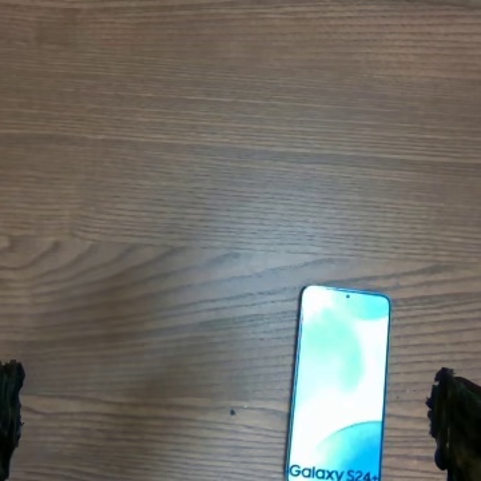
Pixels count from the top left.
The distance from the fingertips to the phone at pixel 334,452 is 28.7 centimeters.
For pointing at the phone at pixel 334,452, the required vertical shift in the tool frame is down.
